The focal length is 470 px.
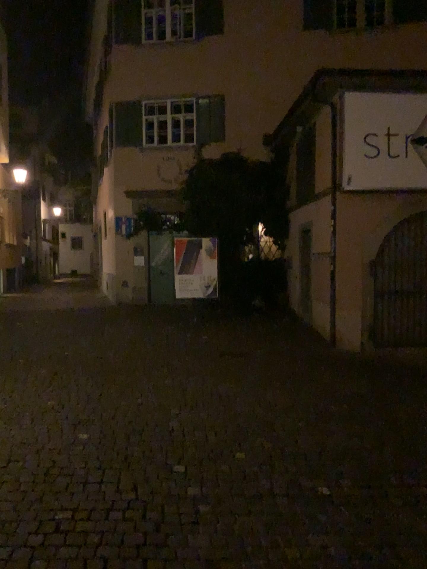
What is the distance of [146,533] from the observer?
2.65m

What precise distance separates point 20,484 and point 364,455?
264 cm

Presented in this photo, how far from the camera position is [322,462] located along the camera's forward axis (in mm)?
3734

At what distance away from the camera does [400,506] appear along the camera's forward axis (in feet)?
10.3

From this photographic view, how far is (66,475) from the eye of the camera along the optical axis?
127 inches

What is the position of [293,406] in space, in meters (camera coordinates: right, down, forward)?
(0.85, 1.35, 4.96)

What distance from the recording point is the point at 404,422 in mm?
4625

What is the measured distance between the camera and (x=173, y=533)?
8.78 ft

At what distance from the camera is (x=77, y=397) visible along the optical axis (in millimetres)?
4844

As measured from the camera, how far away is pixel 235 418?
458 cm

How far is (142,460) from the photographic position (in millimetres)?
3566

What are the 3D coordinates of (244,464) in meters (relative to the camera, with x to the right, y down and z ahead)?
(0.24, 1.42, 3.61)

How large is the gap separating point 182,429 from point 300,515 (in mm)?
1532

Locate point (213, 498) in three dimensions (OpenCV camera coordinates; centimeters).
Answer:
(1, 144, 310)
